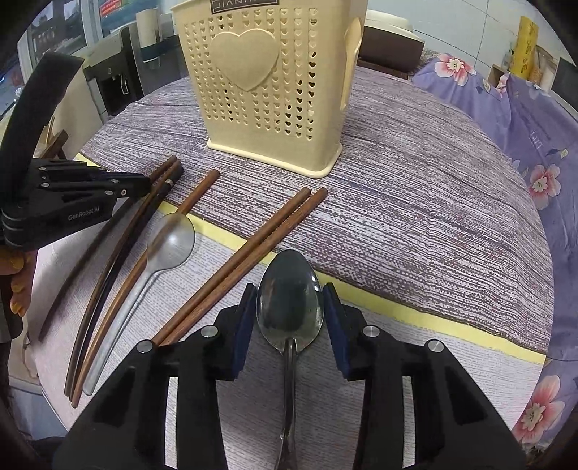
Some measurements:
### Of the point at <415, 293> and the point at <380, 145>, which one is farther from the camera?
the point at <380, 145>

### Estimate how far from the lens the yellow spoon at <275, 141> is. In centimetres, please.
not in the image

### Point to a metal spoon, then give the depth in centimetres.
<289, 300>, 10.8cm

